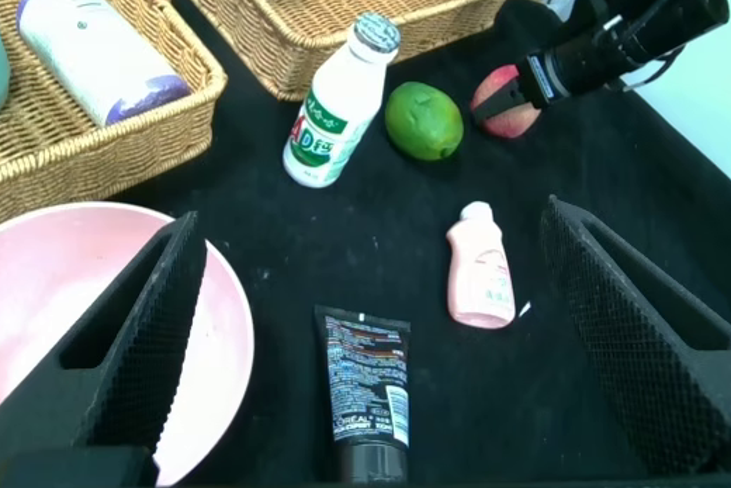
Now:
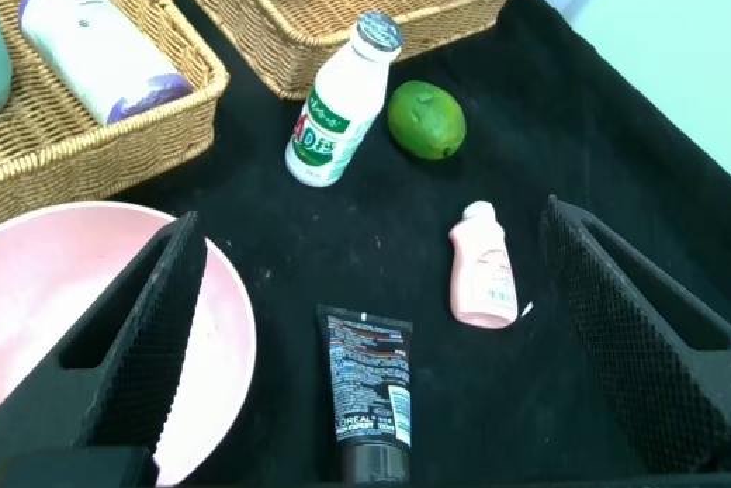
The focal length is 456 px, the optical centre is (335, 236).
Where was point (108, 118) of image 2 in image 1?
[107, 120]
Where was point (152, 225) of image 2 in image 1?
[151, 226]
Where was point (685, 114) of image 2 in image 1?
[681, 115]
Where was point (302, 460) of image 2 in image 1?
[300, 460]
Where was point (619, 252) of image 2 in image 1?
on the gripper
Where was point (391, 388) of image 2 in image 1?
[389, 388]
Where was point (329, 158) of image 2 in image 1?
[327, 159]
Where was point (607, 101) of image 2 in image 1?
[604, 102]
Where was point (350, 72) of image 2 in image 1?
[348, 73]
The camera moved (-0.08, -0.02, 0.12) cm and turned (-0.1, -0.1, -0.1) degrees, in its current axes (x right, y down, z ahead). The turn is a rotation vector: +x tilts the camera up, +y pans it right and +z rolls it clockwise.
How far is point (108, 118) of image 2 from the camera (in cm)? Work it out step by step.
Match in image 1: (107, 120)
Lens distortion: small
Without the rotation = (107, 120) rotated by (0.1, 0.1, 0.1) degrees = (108, 119)
Parallax in y = 119 − 118 = 1 px, too small to triangulate
Estimated depth ≈ 29.4 cm
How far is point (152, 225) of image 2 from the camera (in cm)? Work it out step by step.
Match in image 1: (151, 226)
Lens distortion: small
Without the rotation = (151, 226) rotated by (0.1, 0.1, 0.1) degrees = (152, 225)
Parallax in x = 152 − 152 = 0 px, too small to triangulate
Estimated depth ≈ 24.7 cm
